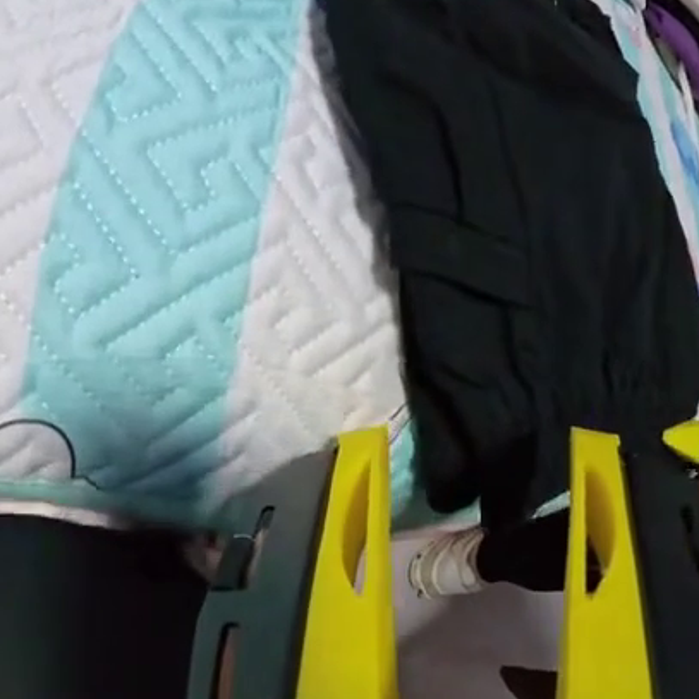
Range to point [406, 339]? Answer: about 23.1 centimetres
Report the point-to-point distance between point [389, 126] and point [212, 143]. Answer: about 7.9 centimetres
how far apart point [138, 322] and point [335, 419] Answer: about 9.4 centimetres
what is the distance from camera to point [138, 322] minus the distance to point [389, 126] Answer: about -4.6 centimetres
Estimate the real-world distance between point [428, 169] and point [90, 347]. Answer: about 15.7 centimetres
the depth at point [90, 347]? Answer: about 15.8 centimetres
